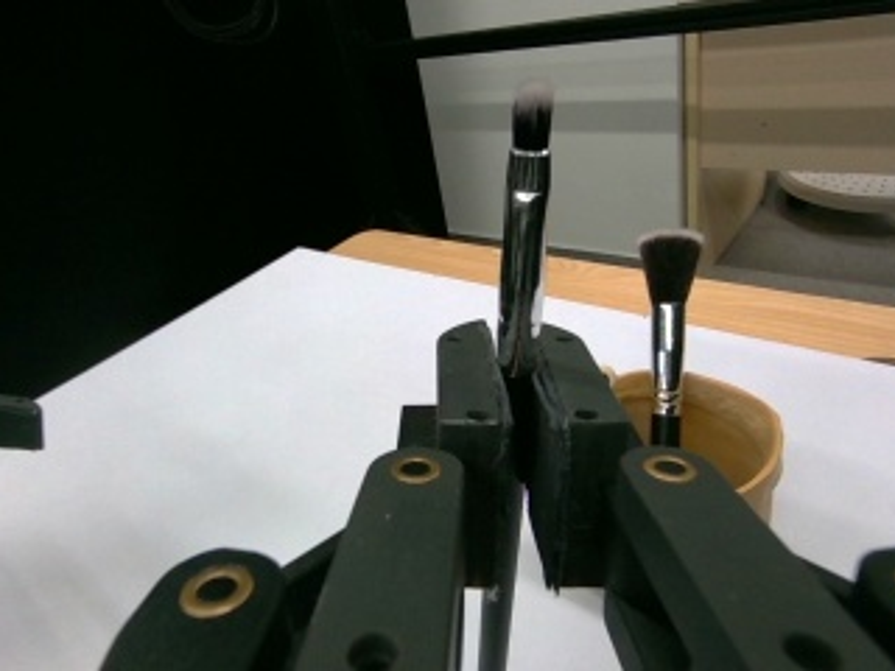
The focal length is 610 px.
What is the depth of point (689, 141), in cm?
137.2
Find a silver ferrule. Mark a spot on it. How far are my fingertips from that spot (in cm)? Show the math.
Where the fingertips would meet: at (499, 370), depth ≈ 11.2 cm
Silver ferrule: at (530, 169), depth ≈ 8.3 cm
Forward = object depth - fingertip depth = 8.3 - 11.2 = -2.9 cm
Right of the fingertips ≈ 0.2 cm
Down from the fingertips ≈ -2.9 cm
Total distance = √(forward² + right² + down²) = √((-2.9)² + 0.2² + (-2.9)²) = 4.1 cm
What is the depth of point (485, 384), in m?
0.09
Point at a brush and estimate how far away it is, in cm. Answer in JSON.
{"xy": [669, 247], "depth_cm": 24.3}
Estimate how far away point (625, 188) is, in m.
1.50
